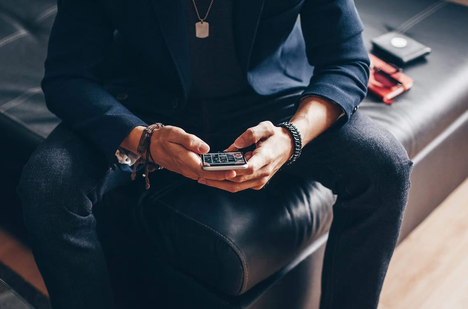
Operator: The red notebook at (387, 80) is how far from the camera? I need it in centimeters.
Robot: 164.0 cm
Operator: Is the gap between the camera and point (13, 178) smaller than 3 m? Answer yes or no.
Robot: yes
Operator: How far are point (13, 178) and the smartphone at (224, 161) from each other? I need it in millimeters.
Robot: 645 mm
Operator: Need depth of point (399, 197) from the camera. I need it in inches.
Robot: 49.9 in
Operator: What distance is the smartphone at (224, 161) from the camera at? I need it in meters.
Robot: 1.137 m
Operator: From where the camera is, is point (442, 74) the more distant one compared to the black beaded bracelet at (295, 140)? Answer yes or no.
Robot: yes
